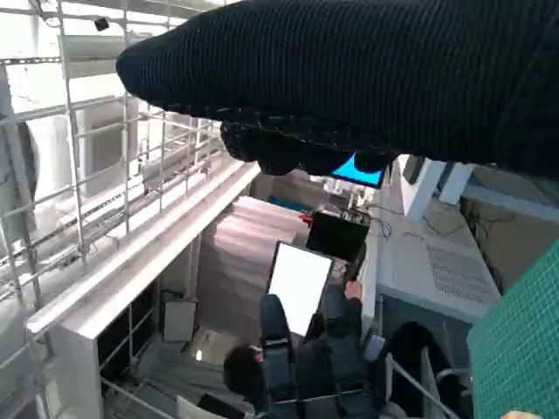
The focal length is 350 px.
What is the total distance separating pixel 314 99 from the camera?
6.4 cm

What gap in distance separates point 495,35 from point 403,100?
1.5cm

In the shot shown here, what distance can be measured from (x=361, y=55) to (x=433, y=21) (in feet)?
0.039

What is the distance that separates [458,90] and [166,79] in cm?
5.6

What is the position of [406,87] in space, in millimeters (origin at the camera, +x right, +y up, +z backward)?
(21, 20, -58)

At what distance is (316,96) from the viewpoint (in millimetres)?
63

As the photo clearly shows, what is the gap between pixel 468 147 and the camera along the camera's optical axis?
0.057m

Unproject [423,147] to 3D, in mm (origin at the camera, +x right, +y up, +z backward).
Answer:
(25, 11, -61)

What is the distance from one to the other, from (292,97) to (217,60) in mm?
17

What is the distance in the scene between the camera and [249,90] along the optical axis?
67 millimetres

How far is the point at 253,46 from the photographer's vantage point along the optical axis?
6.5 cm

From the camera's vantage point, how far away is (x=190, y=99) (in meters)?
0.074

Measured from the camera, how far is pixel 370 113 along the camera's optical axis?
61 millimetres

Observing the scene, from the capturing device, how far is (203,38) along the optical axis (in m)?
0.069

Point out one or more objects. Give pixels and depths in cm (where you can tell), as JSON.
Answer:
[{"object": "person", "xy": [252, 372]}, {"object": "glove", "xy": [367, 78], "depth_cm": 5.9}]
